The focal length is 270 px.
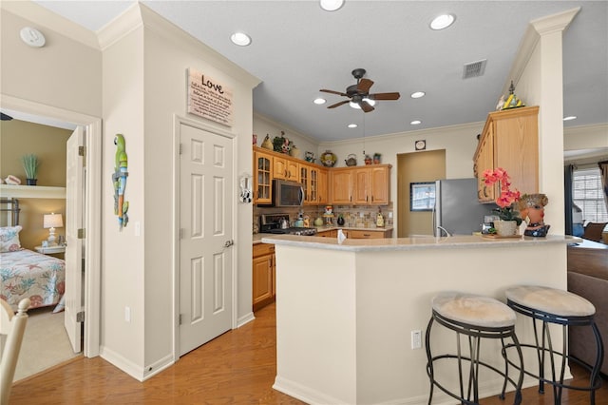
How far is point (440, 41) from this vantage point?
2.32 meters

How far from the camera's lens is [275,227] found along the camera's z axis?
14.7 feet

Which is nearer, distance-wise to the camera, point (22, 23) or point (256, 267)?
point (22, 23)

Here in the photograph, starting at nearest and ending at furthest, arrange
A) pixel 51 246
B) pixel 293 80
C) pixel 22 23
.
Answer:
pixel 22 23, pixel 293 80, pixel 51 246

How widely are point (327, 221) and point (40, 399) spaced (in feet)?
16.1

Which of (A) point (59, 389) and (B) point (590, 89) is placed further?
(B) point (590, 89)

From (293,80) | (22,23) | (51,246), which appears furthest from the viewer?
(51,246)

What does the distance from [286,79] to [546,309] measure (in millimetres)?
2949

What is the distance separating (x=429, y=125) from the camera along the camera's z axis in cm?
482

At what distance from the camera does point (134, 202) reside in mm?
2072

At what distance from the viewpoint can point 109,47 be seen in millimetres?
2266

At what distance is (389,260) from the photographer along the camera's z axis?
1.66 metres

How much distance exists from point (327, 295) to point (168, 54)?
89.3 inches

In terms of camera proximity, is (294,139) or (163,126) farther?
(294,139)

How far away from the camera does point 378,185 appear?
17.6ft

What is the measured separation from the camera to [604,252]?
290cm

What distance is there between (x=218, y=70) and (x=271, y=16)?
2.87 feet

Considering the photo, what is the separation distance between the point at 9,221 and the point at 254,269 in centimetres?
425

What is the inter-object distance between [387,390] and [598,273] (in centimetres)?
200

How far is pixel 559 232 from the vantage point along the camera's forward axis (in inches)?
81.4

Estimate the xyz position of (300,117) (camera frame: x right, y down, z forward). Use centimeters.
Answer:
(-5, -138, 432)

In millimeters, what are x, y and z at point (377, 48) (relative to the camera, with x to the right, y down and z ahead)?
(671, -1398, 2432)

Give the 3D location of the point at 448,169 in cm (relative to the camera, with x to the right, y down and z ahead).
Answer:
(268, -61, 493)
